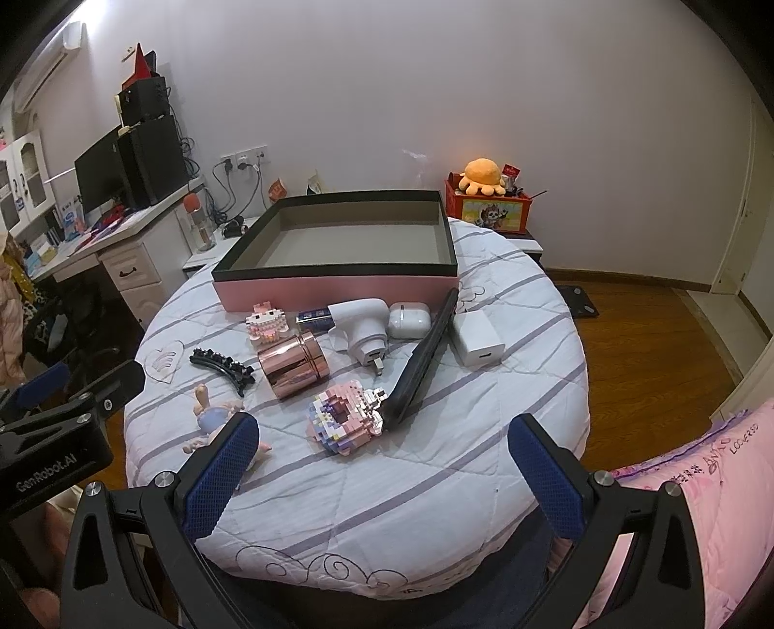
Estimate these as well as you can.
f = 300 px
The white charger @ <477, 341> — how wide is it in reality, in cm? 4.5 cm.
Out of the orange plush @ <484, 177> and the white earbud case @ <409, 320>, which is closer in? The white earbud case.
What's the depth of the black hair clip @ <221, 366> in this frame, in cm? 26.9 cm.
